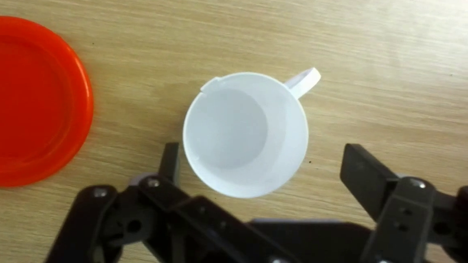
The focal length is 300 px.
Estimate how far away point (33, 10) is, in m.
0.249
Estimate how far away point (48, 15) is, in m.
0.250
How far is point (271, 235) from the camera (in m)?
0.084
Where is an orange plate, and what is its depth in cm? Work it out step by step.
Pixel: (20, 98)
Opposite edges: (19, 18), (19, 185)
Size in pixels = 185 - 18 = 167 px
Actual size ~ 13.5 cm
Distance = focal length * actual size / size in pixels = 300 * 13.5 / 167 = 24.3 cm
